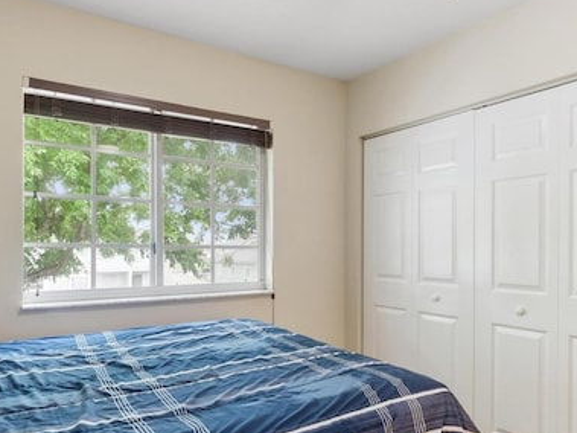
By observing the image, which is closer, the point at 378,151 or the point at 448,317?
the point at 448,317

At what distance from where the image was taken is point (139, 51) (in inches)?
102

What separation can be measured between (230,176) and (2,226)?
4.46ft

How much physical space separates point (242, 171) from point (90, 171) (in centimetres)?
97

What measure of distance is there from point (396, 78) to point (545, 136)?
110 cm

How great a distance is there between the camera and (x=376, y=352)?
3.08m

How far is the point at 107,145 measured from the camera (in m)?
2.60

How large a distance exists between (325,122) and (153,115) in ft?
4.16

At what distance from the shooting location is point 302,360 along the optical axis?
1629mm

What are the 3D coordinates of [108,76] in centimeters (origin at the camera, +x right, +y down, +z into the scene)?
(-99, -76, 249)

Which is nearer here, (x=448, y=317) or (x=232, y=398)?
(x=232, y=398)

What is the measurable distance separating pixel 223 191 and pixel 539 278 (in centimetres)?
193

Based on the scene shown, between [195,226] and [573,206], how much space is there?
2.09 meters

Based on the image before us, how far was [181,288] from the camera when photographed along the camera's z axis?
274 centimetres

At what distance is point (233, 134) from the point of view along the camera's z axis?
294cm

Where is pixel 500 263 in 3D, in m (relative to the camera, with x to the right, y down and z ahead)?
(1.15, 0.26, 2.40)

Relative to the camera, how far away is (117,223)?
259 cm

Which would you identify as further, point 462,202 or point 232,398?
point 462,202

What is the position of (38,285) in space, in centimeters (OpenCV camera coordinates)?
(-134, 38, 235)

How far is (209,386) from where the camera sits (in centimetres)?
134

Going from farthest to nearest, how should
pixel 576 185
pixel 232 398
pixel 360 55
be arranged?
pixel 360 55 → pixel 576 185 → pixel 232 398

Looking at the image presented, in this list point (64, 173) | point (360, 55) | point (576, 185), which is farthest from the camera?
point (360, 55)

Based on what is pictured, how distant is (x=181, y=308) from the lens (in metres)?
2.65
